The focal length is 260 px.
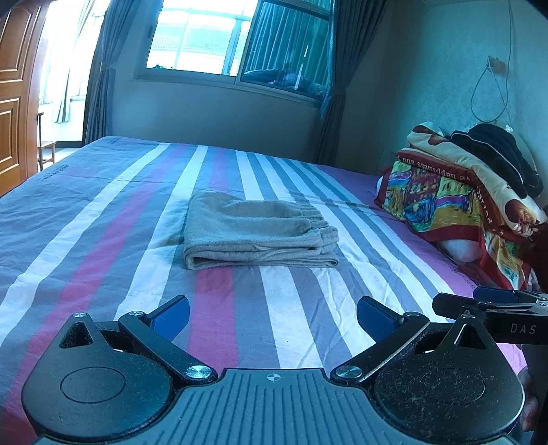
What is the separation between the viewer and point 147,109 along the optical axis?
1.67m

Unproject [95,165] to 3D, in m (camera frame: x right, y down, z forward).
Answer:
(-0.667, -0.262, 0.765)

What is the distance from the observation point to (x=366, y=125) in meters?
2.09

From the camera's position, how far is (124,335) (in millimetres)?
78

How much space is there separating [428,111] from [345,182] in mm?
946

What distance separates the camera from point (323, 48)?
6.275ft

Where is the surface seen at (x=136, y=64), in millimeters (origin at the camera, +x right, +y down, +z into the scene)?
(-1093, -1376, 1481)

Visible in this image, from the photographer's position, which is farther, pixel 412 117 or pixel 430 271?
pixel 412 117

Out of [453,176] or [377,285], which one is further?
[453,176]

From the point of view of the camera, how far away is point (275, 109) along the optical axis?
1.97 metres

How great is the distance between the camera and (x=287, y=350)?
31.9 cm

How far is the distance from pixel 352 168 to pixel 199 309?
7.328ft

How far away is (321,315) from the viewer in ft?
1.29

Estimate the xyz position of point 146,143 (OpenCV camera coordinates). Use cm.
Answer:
(-67.4, -49.6, 118.7)

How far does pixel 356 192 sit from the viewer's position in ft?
3.69

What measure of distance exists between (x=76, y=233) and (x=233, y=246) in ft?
1.14

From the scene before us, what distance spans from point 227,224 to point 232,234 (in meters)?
0.04

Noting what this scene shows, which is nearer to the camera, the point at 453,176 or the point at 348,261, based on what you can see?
the point at 348,261

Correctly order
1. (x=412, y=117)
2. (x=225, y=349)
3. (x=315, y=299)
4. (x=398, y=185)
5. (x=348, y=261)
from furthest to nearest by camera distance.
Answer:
1. (x=412, y=117)
2. (x=398, y=185)
3. (x=348, y=261)
4. (x=315, y=299)
5. (x=225, y=349)

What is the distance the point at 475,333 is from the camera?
2.57 inches

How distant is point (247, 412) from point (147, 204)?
2.116 feet

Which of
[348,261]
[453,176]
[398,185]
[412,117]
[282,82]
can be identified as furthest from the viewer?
[282,82]

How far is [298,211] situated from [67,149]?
3.56 m
